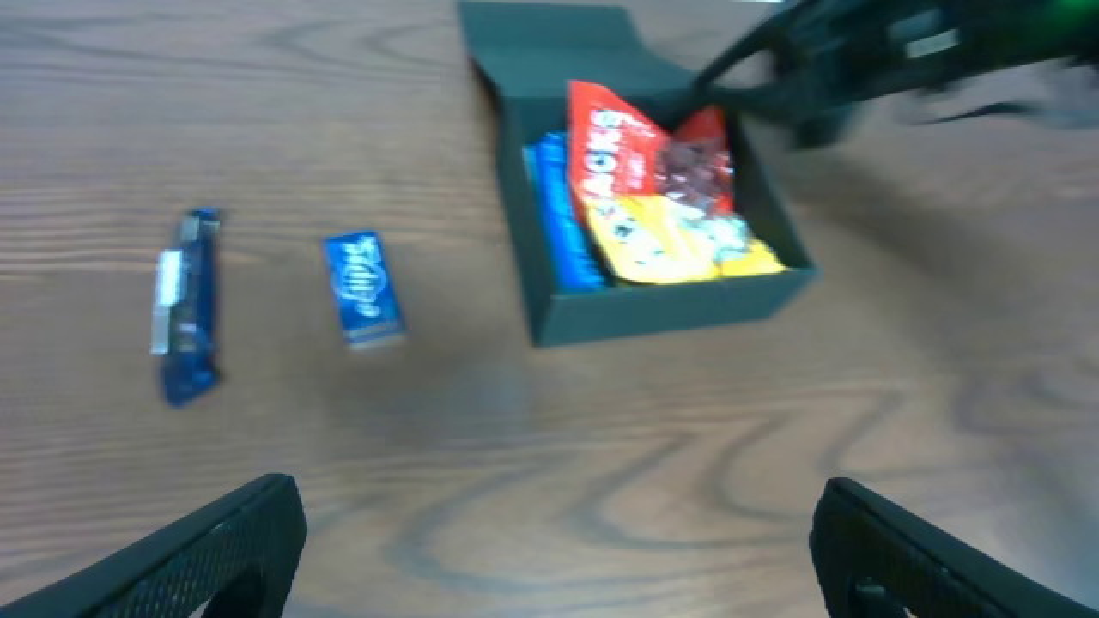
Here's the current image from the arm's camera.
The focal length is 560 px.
If a robot mixed up left and right and fetched what it thought was the left one of the blue packet seen at [581, 277] and the blue Eclipse gum pack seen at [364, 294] in this image, which would it bring, the blue packet seen at [581, 277] or the blue Eclipse gum pack? Return JSON.
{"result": "the blue packet"}
To move the view from the blue Eclipse gum pack over to the blue packet seen at [581, 277], should the camera pan right or left? Return JSON.
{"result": "right"}
